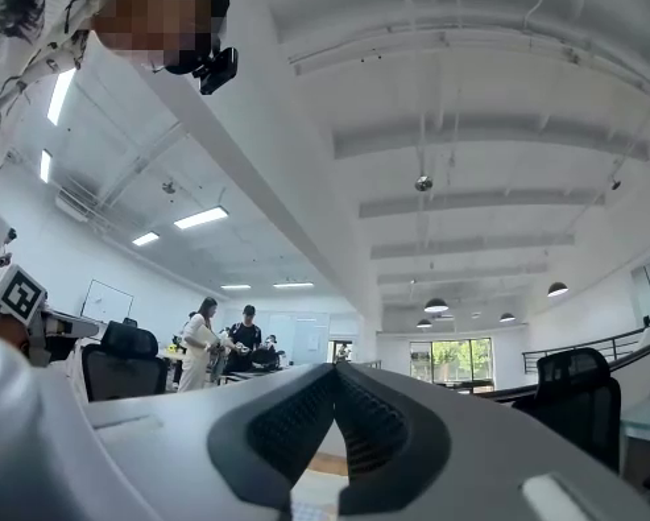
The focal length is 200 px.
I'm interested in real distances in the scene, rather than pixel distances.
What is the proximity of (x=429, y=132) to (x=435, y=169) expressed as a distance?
73.1cm

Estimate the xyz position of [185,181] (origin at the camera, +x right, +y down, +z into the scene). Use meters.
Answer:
(-2.573, -1.459, 3.165)

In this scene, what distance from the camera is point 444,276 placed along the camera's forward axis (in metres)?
5.116

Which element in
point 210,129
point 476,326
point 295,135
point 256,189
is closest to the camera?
point 210,129

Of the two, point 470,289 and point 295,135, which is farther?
point 470,289

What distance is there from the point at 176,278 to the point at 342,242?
5407mm

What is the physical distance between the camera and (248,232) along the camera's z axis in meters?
4.610

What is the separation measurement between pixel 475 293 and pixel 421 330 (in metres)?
2.092

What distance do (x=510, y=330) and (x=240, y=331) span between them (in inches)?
291.69

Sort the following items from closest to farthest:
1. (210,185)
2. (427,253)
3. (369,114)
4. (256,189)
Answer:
1. (256,189)
2. (369,114)
3. (210,185)
4. (427,253)

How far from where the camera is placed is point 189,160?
107.78 inches

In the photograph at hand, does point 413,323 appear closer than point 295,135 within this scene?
No

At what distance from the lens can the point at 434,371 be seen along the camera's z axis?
4.866 metres

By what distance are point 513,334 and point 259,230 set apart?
8.004 metres

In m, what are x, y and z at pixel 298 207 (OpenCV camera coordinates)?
(-0.226, -0.450, 1.676)

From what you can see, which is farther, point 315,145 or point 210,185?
point 210,185

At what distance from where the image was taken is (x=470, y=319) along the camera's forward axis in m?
5.181

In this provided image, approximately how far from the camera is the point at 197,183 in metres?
3.233

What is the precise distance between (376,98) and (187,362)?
147.07 inches

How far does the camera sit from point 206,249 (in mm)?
5549

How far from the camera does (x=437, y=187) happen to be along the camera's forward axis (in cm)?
298.2

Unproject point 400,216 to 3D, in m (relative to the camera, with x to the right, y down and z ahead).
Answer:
(1.451, -0.856, 3.684)

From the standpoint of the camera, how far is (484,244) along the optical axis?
3923mm
